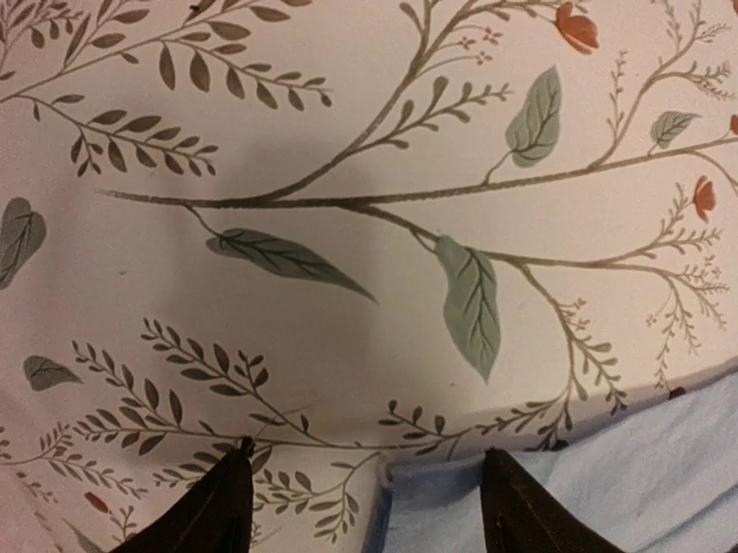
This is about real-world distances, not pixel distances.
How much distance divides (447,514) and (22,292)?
14.6 cm

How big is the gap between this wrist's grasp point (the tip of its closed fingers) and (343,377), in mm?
26

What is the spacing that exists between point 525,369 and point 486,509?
0.132ft

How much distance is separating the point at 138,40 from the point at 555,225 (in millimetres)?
120

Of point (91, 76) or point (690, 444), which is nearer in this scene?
point (91, 76)

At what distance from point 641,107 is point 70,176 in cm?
16.5

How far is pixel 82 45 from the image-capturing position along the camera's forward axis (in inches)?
2.97

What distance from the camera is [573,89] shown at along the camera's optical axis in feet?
0.298

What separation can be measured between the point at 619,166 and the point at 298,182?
0.090m

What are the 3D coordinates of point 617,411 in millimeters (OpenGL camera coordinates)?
(85, -48, -109)

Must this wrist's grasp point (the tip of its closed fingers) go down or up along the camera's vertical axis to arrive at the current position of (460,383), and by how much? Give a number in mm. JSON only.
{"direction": "up", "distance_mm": 22}

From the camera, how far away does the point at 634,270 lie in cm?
10.1

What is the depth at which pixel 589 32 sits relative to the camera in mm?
89

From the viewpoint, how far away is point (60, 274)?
0.277ft

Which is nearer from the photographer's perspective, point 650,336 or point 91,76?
point 91,76

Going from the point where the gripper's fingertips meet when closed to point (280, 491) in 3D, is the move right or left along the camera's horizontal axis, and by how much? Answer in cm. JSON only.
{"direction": "left", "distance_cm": 2.5}

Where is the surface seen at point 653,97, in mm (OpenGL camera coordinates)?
(91, 55, -94)

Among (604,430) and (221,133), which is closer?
(221,133)

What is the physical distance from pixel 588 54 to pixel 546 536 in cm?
12.0

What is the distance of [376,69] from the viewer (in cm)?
8.5

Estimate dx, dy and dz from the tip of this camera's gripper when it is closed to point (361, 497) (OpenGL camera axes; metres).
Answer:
(-0.002, -0.015, -0.009)

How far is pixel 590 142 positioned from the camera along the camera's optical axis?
0.094 m

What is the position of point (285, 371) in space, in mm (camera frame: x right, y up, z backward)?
(-20, -25, -95)

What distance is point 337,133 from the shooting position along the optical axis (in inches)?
3.43

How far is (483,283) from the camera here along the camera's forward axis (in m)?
0.096
